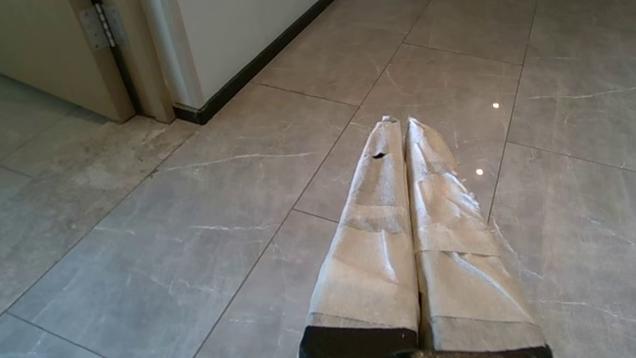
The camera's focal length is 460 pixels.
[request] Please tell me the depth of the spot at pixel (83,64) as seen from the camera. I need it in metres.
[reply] 1.163 m
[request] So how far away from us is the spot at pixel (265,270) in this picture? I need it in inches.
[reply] 35.5 in
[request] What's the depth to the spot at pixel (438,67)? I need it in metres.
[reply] 1.408 m
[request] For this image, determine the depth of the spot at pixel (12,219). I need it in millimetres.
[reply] 1040 mm
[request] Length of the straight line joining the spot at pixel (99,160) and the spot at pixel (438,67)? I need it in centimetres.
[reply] 99.6 cm
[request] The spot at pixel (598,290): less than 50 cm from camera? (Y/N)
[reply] N
